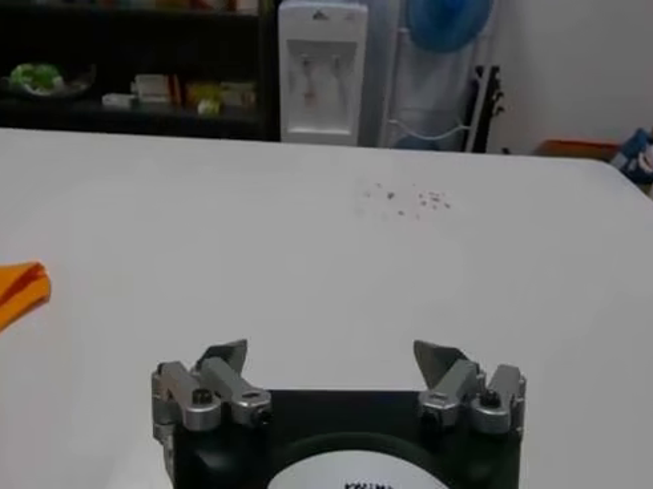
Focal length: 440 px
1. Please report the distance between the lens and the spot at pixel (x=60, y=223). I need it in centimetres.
48.2 centimetres.
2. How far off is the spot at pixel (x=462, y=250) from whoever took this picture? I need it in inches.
18.8 inches.
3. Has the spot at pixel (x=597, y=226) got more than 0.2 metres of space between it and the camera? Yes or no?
Yes.
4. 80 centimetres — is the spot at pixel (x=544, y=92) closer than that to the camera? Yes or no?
No.
